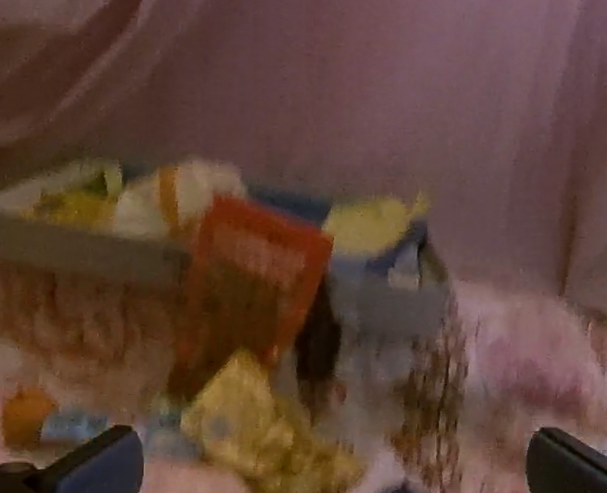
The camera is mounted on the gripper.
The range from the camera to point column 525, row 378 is 37.6 centimetres.
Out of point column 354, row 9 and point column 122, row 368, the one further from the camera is point column 354, row 9.
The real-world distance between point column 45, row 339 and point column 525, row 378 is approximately 33.5 centimetres.
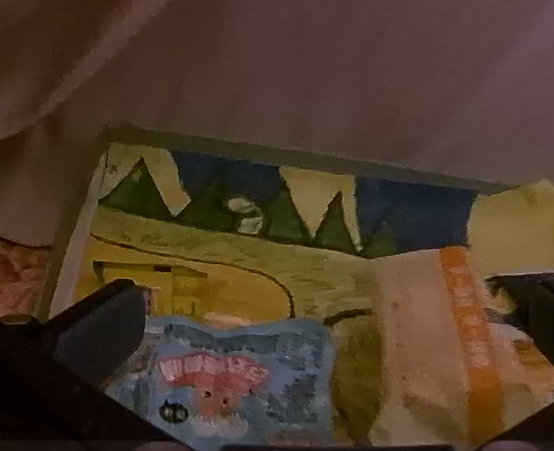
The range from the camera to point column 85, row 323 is 11.3 centimetres.
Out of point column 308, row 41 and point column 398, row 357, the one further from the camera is point column 308, row 41.
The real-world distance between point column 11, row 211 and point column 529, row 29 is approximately 40.5 centimetres.
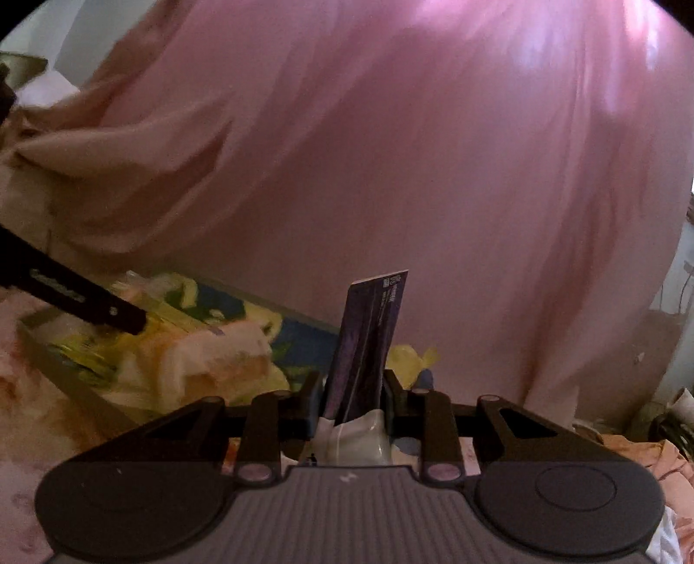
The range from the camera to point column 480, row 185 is 38.1 centimetres.
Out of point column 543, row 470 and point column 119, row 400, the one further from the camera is point column 119, row 400.
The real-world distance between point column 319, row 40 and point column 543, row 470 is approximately 45.0 centimetres.
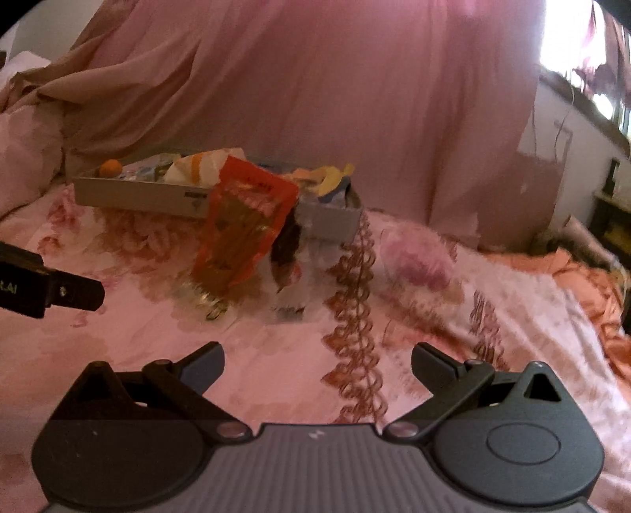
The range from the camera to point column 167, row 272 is 29.3 centimetres.
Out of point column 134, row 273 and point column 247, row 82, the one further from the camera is point column 247, row 82.
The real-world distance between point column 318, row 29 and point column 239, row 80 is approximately 19.6 centimetres.
